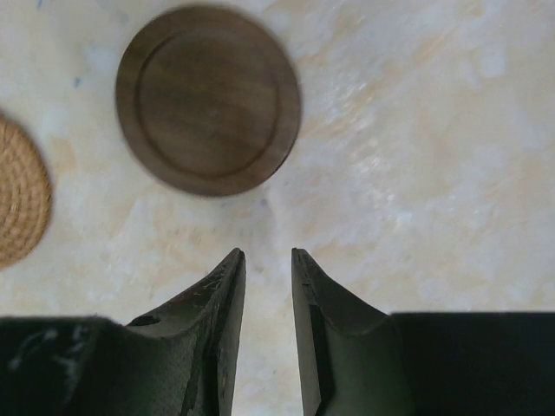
Which is nearer to us in this shot, the surface at 99,271 or the surface at 301,93?
Answer: the surface at 301,93
How far is the surface at 356,290 from the dark coaster at pixel 208,100 in centimeters?
Answer: 13.4 centimeters
Between the dark coaster at pixel 208,100 and the surface at 356,290, which is nearer the lens?
Answer: the dark coaster at pixel 208,100
How far away does the surface at 3,165 sit from the point where this was shot in centimeters?
Answer: 17.0 centimeters
Give me the difference in range between the surface at 213,128 and the surface at 220,280, the first being farther. Use centimeters.
Answer: 6.1 centimeters
